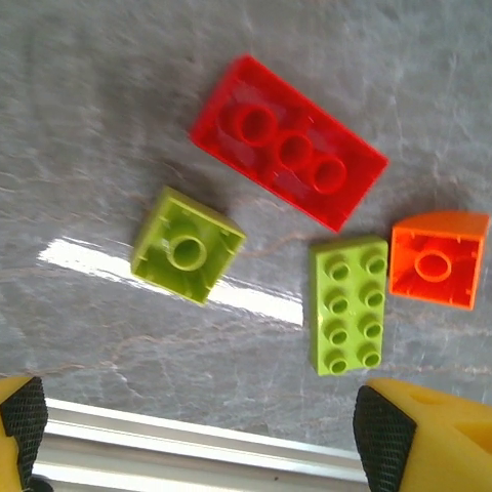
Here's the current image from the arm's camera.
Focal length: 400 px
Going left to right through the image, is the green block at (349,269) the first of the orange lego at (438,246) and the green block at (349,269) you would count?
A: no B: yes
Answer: B
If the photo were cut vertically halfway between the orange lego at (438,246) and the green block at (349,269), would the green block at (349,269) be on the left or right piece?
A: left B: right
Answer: A
